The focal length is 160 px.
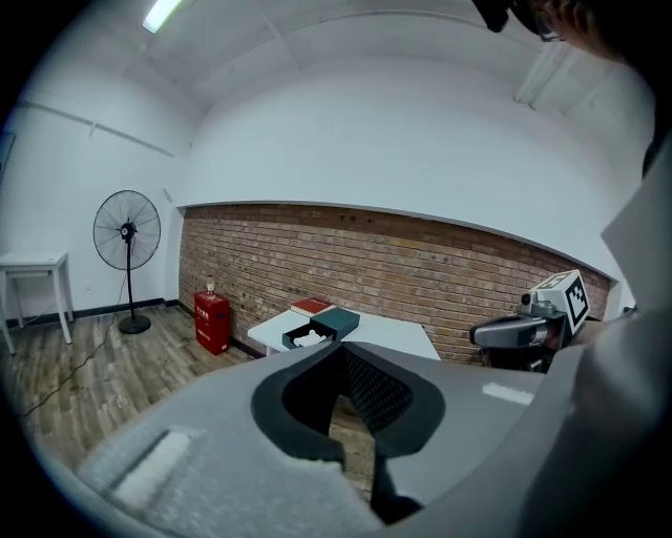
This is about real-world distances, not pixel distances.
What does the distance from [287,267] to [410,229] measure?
92.3cm

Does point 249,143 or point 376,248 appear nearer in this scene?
point 376,248

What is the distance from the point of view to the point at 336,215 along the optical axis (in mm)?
1084

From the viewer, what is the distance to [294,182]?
1.012m

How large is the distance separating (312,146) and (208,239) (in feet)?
4.857

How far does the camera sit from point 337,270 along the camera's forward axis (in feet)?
3.571

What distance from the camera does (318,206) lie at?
1117 mm

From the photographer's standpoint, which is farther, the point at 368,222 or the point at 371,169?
the point at 368,222

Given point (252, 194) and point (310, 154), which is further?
point (252, 194)

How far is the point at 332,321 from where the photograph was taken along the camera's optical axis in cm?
68.7

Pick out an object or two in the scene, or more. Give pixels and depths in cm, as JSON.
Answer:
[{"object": "tray", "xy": [310, 337], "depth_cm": 58.6}]

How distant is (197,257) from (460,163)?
263.8 cm

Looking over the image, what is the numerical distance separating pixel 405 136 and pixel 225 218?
173.8 cm

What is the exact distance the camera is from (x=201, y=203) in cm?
132.8

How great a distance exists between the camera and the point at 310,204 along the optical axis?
1038 mm

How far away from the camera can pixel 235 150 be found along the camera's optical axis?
3.901 ft

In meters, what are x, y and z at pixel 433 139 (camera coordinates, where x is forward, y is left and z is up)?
(0.762, -0.616, 0.821)

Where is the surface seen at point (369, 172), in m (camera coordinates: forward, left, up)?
(0.878, -0.194, 0.575)
